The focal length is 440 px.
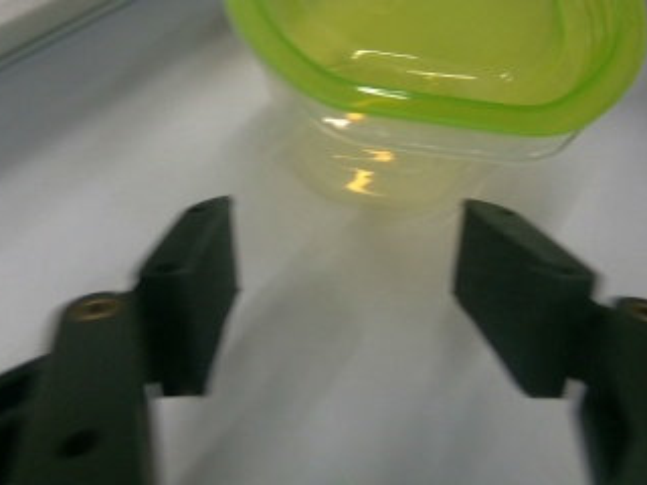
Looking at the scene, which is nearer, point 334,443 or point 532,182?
point 334,443

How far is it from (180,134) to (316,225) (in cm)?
5.9

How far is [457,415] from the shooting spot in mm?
123

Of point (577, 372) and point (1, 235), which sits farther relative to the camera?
point (1, 235)

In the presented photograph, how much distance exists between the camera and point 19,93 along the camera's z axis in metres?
0.155

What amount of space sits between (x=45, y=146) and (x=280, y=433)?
0.122 meters

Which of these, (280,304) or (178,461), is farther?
(280,304)

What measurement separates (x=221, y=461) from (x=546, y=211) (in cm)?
13.3

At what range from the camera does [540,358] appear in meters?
0.079

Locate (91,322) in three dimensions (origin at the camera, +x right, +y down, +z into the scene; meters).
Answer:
(-0.036, 0.012, 0.068)

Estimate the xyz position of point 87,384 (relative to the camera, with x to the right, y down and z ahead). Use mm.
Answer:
(-30, 18, 55)

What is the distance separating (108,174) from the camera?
145 mm

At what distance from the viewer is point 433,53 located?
175 millimetres

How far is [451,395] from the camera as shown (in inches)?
4.93

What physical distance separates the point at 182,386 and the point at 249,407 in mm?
44

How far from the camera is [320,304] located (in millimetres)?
133

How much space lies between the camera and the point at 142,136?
0.503 feet
